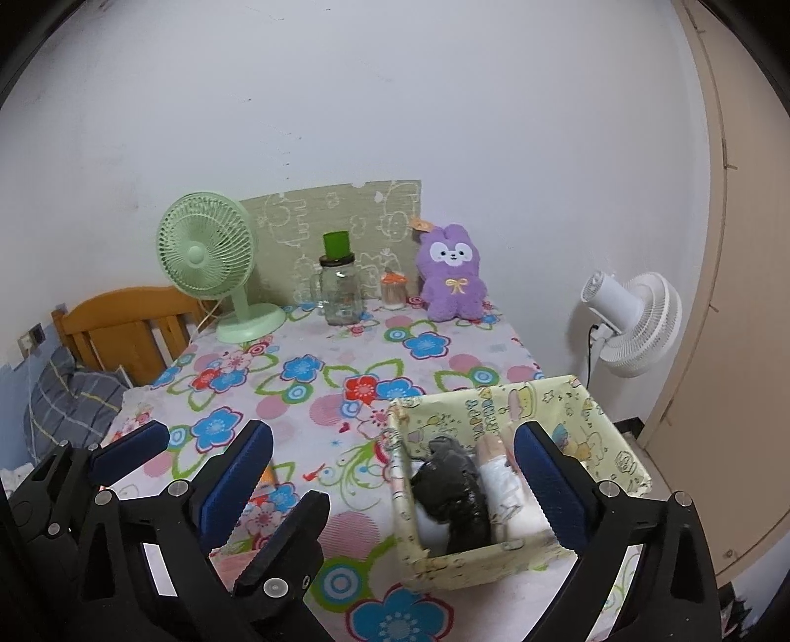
Q1. Estimate how far from the lens the green desk fan at (207, 239) is. Roughly is fine.
A1. 44 cm.

Q2. In this image, is the purple plush bunny at (448, 259) narrower than 5 cm? Return a boolean.
A2. False

Q3. How far off is the green lid at (335, 241) from the white floor fan at (640, 313)? Roughly is fine.
A3. 71 cm.

